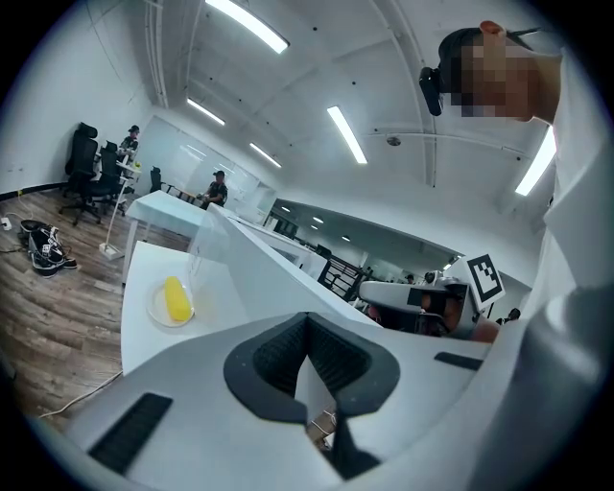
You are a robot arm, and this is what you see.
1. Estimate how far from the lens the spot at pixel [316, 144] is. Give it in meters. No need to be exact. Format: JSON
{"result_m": 3.72}
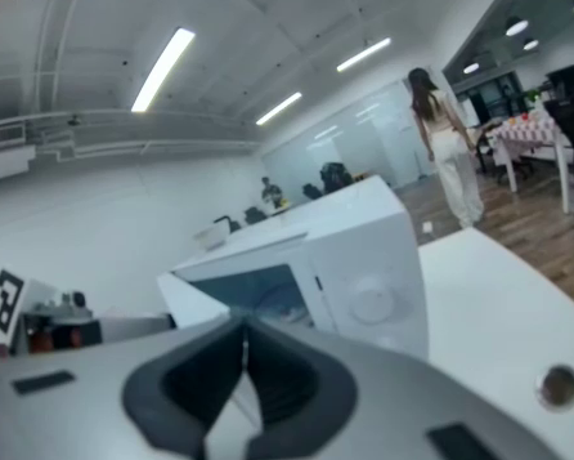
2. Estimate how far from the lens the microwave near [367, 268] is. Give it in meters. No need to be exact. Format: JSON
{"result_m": 0.18}
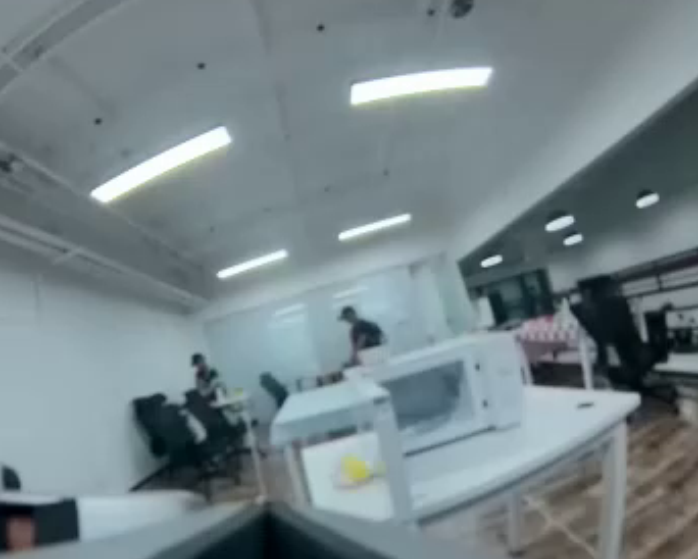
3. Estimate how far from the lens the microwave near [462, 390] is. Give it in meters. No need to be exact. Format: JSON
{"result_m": 0.87}
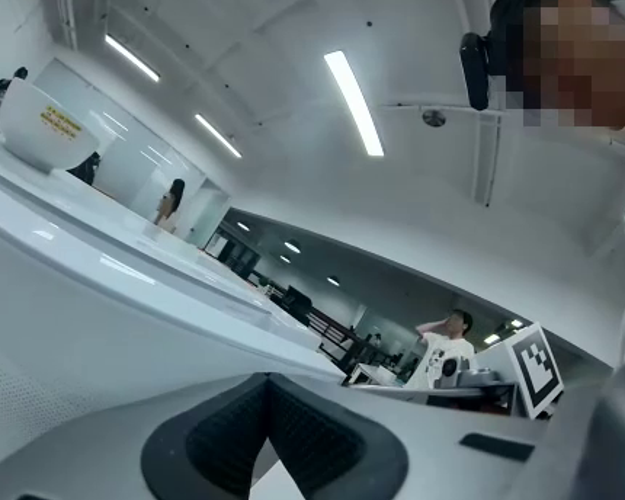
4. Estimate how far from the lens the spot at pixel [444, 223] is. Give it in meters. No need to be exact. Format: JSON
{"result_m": 3.01}
